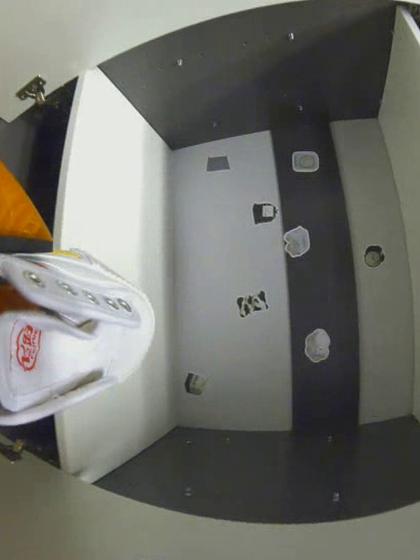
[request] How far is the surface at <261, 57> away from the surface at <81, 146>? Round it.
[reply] I get 0.27 meters.
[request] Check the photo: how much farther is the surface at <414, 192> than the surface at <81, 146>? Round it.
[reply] Around 0.05 meters, I think.
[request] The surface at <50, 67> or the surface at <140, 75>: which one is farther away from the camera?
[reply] My answer is the surface at <140, 75>.
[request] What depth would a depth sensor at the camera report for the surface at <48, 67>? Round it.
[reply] 0.29 meters.
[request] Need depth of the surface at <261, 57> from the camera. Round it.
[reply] The depth is 0.33 meters.
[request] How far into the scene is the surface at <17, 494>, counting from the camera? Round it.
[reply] Depth: 0.19 meters.
